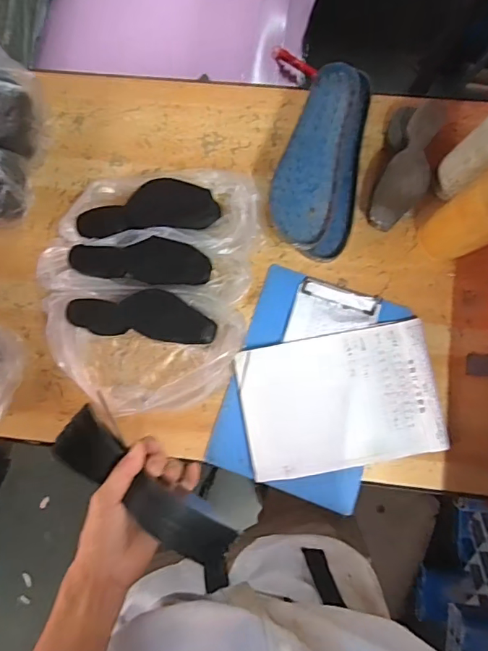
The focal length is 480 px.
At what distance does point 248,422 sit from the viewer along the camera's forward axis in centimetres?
72.4

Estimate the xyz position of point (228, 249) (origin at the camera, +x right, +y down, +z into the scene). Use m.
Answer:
(-0.024, -0.110, 0.687)

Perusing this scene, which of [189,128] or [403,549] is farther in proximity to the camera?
[403,549]

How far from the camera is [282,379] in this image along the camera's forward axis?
2.385 ft

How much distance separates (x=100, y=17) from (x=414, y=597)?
178.6cm

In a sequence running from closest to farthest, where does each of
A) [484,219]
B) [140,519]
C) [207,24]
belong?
[140,519] < [484,219] < [207,24]

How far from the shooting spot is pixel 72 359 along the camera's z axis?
722 mm

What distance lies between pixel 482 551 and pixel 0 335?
1.254 m

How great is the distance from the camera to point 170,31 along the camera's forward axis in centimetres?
125.3

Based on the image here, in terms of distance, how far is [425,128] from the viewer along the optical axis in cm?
72.0

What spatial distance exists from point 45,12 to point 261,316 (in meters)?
1.132

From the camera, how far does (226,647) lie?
1.184 ft

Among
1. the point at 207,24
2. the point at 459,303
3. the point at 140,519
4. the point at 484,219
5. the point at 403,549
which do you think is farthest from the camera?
the point at 403,549

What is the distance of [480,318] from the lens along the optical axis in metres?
0.752

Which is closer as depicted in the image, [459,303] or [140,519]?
[140,519]

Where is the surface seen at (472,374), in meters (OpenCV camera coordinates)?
(0.348, 0.074, 0.754)

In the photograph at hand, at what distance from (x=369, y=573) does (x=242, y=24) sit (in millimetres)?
1255

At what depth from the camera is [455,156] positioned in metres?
0.670

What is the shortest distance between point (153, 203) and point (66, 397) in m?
0.338

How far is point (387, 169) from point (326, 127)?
5.02 inches

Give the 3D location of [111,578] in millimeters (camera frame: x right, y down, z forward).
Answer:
(-123, 234, 447)

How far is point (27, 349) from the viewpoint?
74.4 cm

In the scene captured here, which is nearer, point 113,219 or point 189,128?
point 113,219
